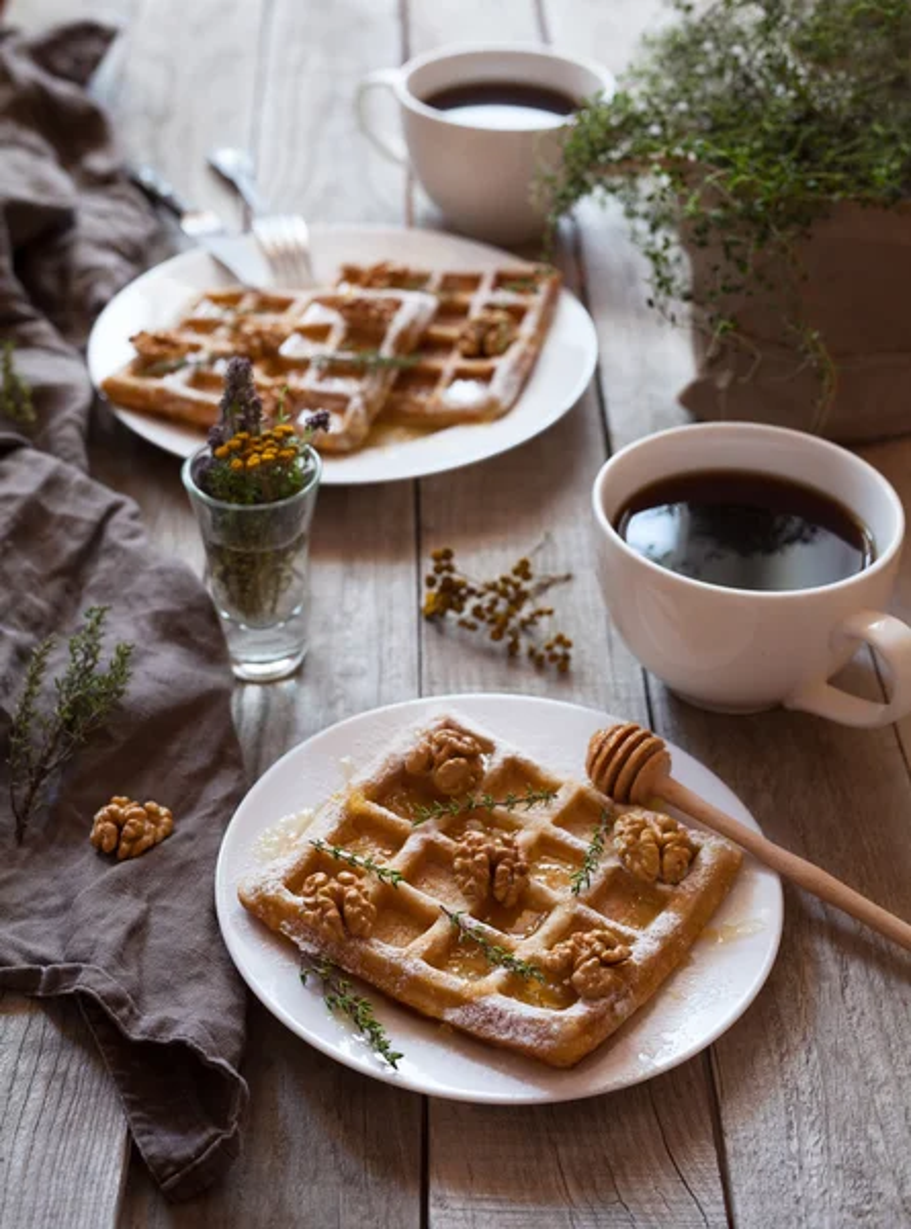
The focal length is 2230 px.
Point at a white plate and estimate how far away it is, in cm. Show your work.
Location: (453, 1051)
Edge pixels: (220, 855), (760, 986)
Apparent size = sqrt((760 - 220)^2 + (986 - 855)^2) = 556 px
Physical size ≈ 17.9 cm
Distance from the camera = focal length * physical size / apparent size = 2230 * 17.9 / 556 = 71.8 cm
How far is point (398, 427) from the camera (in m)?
0.962
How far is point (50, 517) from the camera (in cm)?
88.9
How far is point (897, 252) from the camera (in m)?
0.904
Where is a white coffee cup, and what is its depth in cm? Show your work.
Location: (473, 152)
Edge pixels: (361, 82), (553, 166)
Apparent size = sqrt((553 - 361)^2 + (166 - 82)^2) = 210 px
Physical size ≈ 10.2 cm
Distance from the camera = focal length * physical size / apparent size = 2230 * 10.2 / 210 = 108.3 cm
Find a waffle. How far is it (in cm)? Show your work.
Location: (502, 918)
Edge pixels: (261, 869), (690, 943)
Apparent size = sqrt((690 - 261)^2 + (943 - 869)^2) = 435 px
Physical size ≈ 14.3 cm
Distance from the camera = focal length * physical size / apparent size = 2230 * 14.3 / 435 = 73.3 cm
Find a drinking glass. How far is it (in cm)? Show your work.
Location: (258, 572)
Edge pixels: (205, 449), (269, 681)
Apparent size = sqrt((269 - 205)^2 + (681 - 449)^2) = 241 px
Physical size ≈ 9.0 cm
Distance from the camera = focal length * physical size / apparent size = 2230 * 9.0 / 241 = 83.3 cm
